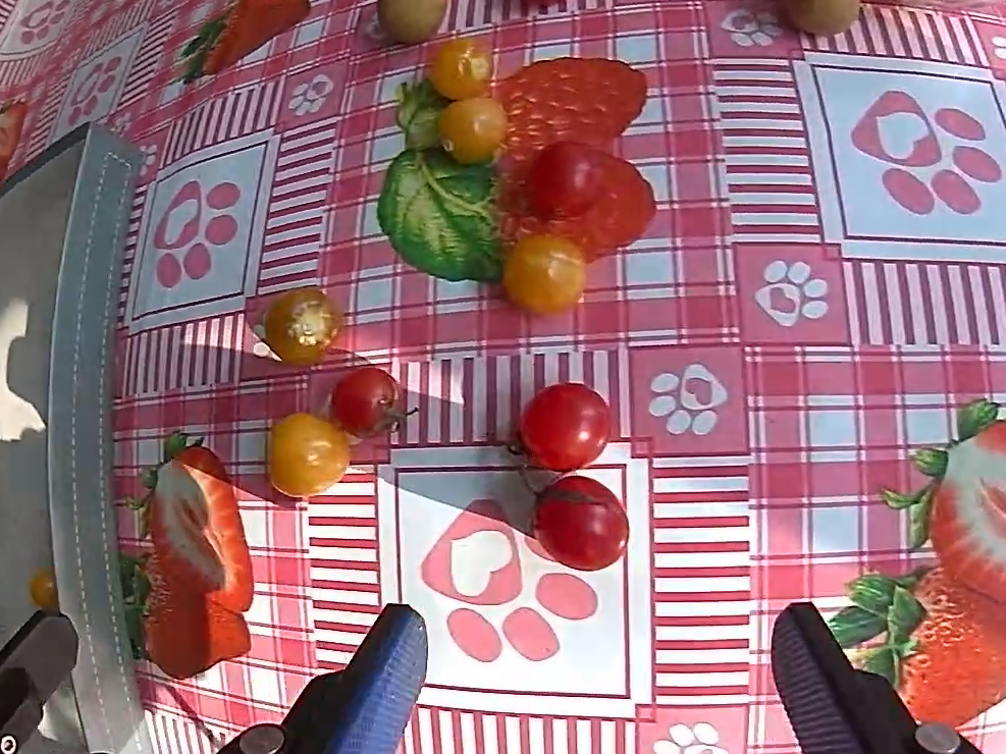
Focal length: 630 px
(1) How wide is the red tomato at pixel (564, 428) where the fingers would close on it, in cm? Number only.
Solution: 2.3
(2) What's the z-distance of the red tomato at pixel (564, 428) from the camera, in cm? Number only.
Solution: 15.0
